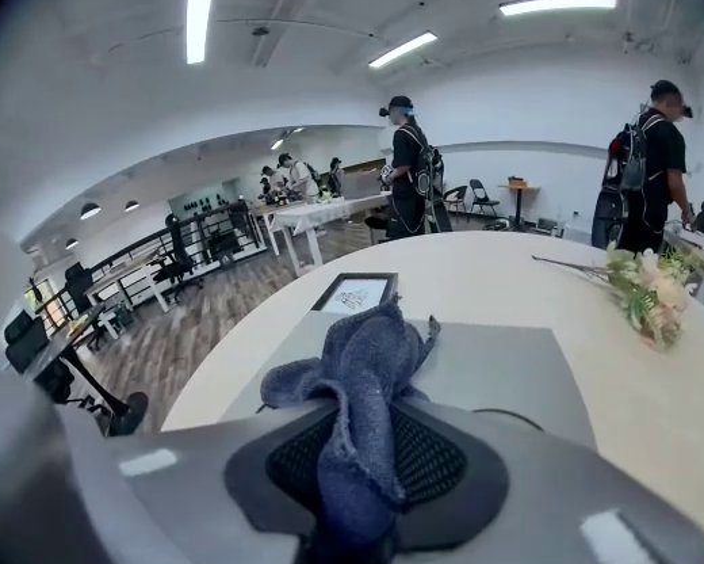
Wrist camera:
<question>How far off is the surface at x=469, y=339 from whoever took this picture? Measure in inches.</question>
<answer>6 in</answer>
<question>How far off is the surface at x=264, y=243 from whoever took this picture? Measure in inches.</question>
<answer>163 in</answer>
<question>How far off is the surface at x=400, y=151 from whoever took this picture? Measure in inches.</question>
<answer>53 in</answer>
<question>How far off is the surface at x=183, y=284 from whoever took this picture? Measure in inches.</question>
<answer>107 in</answer>
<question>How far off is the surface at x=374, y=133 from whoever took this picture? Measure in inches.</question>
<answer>197 in</answer>
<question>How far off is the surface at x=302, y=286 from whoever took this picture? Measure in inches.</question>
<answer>17 in</answer>
